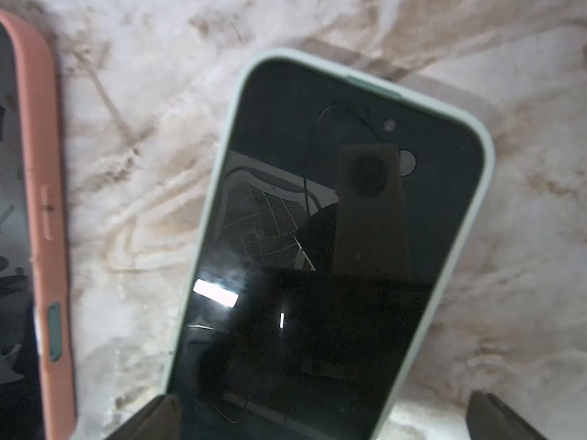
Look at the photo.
left-right and up-down from the tool axis to the pink-cased phone at (32,56) ... 0.090 m left and 0.091 m up
